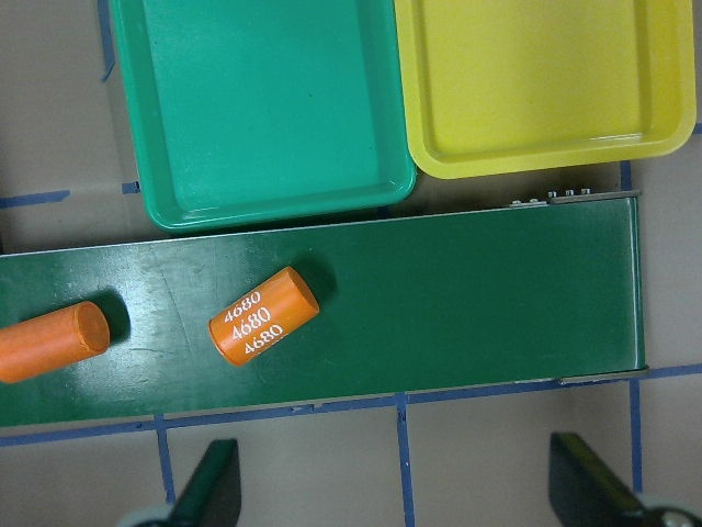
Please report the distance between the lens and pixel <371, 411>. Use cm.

I'd estimate 51.4 cm.

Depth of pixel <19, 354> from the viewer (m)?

0.412 m, roughly.

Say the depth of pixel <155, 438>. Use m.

0.517 m from the camera.

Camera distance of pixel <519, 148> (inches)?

That's 19.2 in.

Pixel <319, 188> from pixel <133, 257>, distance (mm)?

roughly 178 mm

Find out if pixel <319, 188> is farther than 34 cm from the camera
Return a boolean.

True

